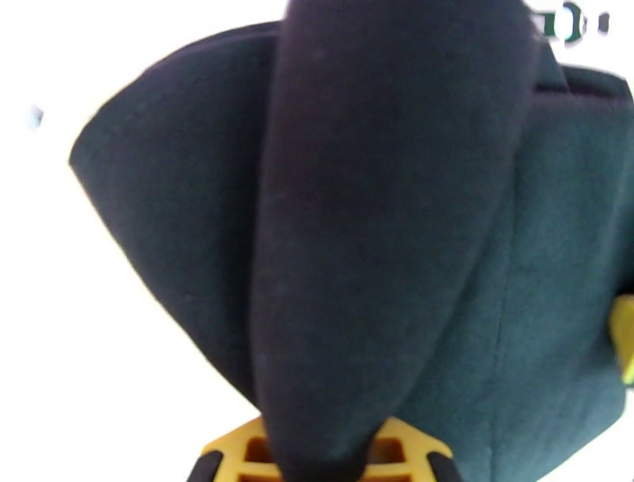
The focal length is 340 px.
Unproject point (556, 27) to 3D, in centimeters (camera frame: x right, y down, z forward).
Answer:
(29.3, -27.5, 24.9)

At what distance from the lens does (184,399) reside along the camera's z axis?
0.910ft

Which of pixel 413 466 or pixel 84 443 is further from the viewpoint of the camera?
pixel 84 443

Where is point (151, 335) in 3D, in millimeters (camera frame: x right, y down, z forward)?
(-169, 87, 291)

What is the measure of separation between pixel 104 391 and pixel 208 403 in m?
0.125

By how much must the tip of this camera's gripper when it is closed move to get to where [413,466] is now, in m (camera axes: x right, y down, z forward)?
(0.017, -0.003, -0.035)

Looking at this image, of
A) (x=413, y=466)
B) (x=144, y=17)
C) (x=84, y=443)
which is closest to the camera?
(x=413, y=466)

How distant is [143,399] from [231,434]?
0.282m

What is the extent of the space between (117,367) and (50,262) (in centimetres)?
16.1

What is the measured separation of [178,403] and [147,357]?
5.6 centimetres

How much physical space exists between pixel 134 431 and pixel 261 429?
0.302 m

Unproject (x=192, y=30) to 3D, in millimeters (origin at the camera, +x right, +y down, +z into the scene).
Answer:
(-149, -251, 297)

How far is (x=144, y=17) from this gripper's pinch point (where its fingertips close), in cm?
41.8

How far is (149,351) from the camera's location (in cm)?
28.7

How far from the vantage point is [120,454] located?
25.0 cm

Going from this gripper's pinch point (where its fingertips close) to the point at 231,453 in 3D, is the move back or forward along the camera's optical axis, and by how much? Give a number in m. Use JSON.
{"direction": "back", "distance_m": 0.031}

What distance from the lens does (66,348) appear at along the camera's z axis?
275 millimetres

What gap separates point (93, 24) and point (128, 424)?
0.466 metres

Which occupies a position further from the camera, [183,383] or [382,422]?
[183,383]

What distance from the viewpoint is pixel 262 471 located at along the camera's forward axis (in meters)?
0.056

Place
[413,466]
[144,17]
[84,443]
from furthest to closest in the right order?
[144,17], [84,443], [413,466]

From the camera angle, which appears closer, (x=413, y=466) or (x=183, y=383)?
(x=413, y=466)

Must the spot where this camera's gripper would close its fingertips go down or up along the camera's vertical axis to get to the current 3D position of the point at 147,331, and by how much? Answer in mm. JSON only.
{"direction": "down", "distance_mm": 36}

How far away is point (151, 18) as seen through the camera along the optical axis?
0.270 meters

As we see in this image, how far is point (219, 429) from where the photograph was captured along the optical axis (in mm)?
273

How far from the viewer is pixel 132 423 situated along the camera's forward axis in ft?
0.863

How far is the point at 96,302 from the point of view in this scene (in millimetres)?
293
